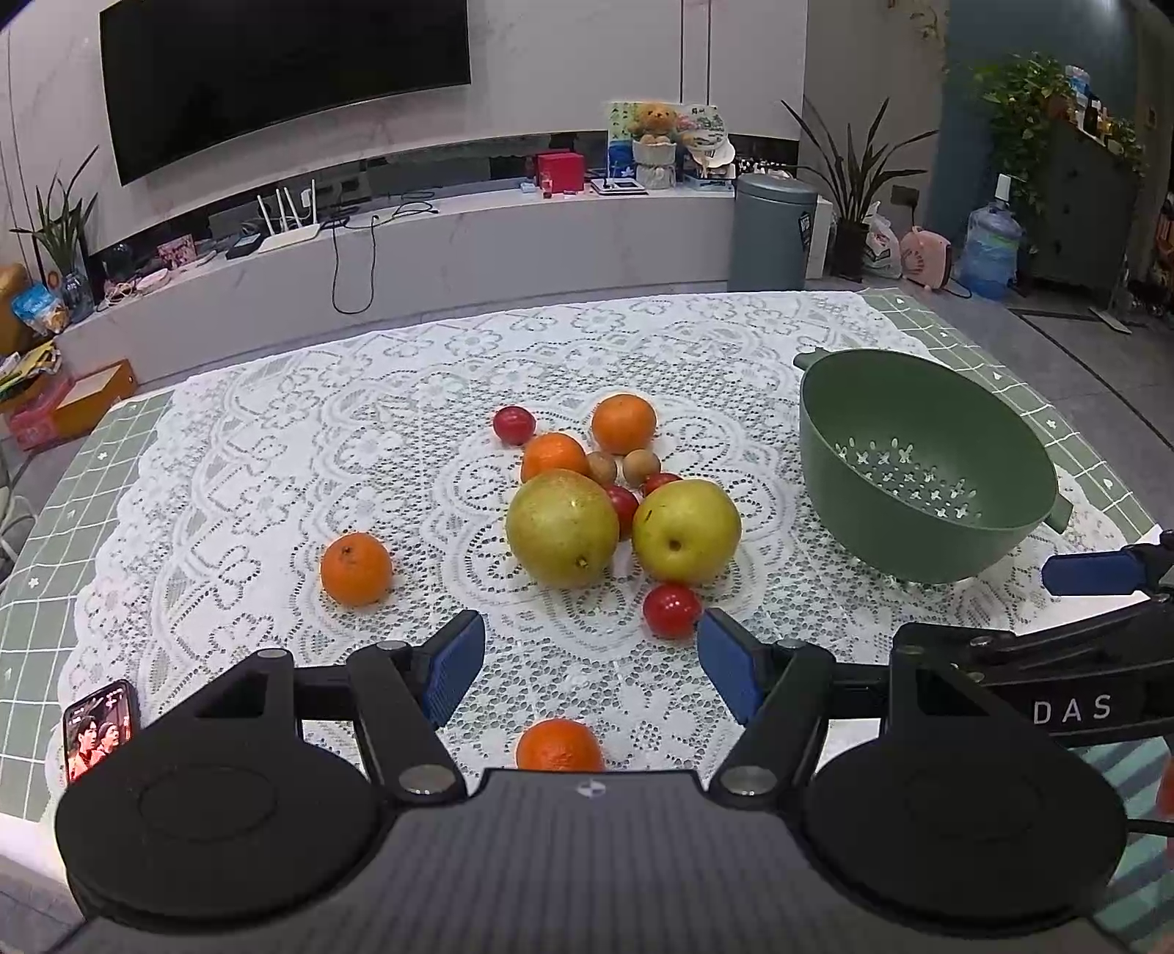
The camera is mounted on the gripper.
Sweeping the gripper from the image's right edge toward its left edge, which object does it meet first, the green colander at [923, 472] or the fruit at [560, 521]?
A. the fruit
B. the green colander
B
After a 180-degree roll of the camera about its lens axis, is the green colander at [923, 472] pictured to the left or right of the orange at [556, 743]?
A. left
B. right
A
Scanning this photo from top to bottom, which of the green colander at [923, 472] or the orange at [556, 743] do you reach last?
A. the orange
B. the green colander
A
